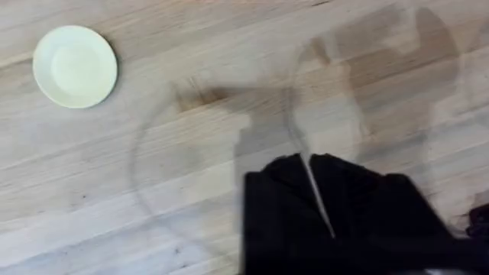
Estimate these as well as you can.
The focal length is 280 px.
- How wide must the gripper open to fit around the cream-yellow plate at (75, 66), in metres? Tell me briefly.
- About 0.122 m.
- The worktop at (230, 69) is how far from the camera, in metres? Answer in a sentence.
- It's about 0.412 m away.
